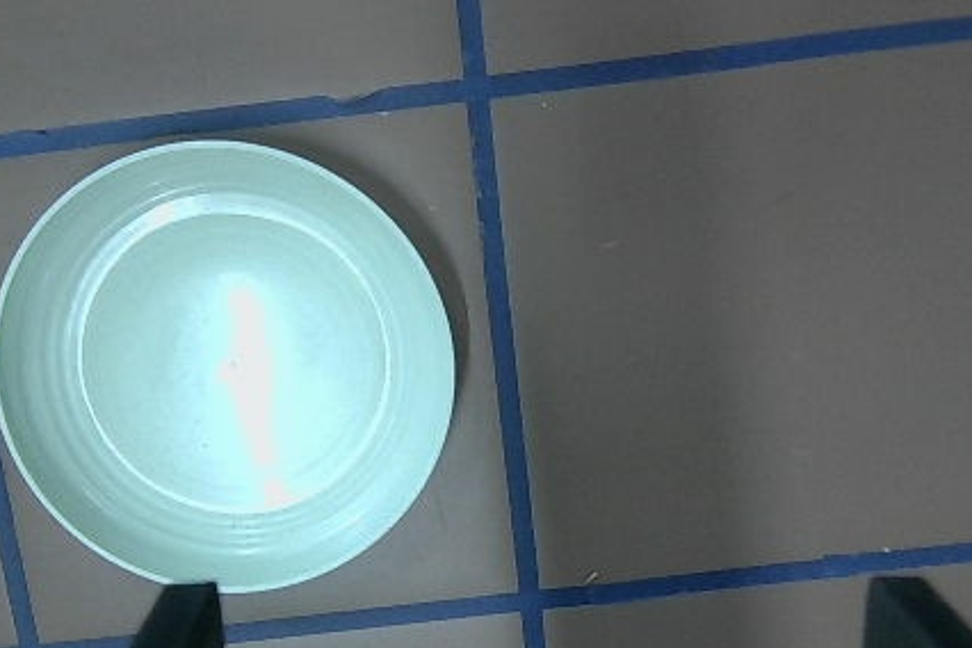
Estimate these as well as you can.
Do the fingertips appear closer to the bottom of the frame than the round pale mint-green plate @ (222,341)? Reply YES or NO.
YES.
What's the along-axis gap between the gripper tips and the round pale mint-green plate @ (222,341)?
311 millimeters forward.
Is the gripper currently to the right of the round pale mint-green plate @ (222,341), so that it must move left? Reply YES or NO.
YES
